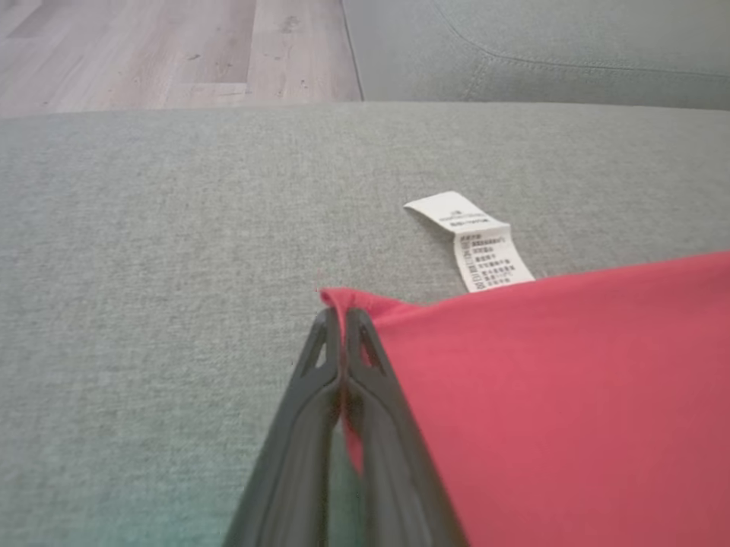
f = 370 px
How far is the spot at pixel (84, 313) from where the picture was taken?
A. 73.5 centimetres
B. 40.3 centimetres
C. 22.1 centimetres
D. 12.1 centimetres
D
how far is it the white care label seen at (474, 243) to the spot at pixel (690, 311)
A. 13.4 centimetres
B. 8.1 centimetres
B
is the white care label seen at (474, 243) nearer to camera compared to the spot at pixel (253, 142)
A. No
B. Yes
B
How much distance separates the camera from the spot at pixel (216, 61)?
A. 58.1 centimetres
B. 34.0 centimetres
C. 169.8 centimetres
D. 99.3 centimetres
D
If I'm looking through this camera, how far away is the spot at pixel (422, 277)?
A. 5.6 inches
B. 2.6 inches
A
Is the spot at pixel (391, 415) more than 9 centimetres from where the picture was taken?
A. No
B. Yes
A
